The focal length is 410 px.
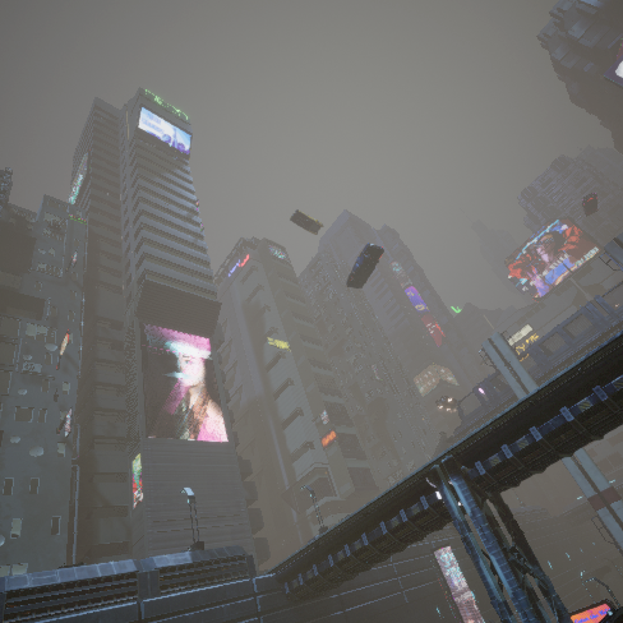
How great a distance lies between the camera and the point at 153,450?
119 feet

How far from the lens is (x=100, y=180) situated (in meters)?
66.9

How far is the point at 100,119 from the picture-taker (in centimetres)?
7976

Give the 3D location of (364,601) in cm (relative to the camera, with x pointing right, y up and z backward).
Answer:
(350, -1905, -2486)

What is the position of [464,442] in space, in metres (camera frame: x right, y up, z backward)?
(6.46, -5.56, -16.25)

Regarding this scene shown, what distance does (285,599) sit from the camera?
22.0m

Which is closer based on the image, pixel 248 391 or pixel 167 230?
pixel 167 230

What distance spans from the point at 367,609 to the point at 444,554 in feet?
37.2

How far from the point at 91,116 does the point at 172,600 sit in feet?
284

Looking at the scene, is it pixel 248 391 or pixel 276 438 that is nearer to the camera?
pixel 276 438

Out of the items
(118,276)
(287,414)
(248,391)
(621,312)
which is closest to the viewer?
(621,312)

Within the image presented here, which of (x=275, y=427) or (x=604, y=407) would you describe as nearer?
(x=604, y=407)

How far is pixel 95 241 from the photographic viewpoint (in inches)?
2198

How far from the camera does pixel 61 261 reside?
48.0 meters

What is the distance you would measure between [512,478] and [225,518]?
2812 centimetres

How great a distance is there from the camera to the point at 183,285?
50.8 m

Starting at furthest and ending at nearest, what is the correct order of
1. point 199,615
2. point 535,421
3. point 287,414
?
1. point 287,414
2. point 199,615
3. point 535,421

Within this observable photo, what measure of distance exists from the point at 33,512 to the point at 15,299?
71.0 ft

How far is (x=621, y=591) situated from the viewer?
4824 cm

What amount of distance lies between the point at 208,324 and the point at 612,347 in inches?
1746

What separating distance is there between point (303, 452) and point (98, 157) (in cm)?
5727

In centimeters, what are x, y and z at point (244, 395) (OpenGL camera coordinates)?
(-1245, -1638, -7823)

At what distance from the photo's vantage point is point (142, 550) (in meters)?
30.8
